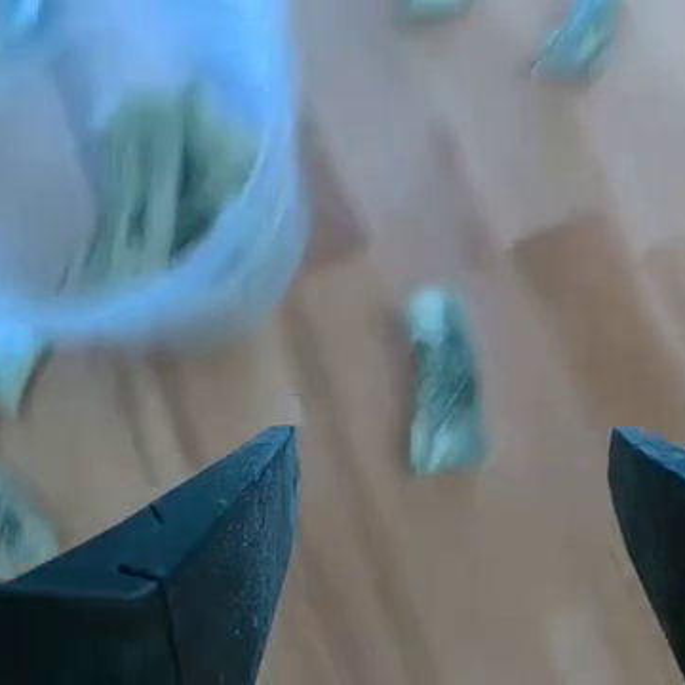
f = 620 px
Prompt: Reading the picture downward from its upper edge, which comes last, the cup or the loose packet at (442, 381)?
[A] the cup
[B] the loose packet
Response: B

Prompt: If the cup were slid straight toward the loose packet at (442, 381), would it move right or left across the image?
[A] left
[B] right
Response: B

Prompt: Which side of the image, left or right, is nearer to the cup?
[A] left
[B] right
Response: A

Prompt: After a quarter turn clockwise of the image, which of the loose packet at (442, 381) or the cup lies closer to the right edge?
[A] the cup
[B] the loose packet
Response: A

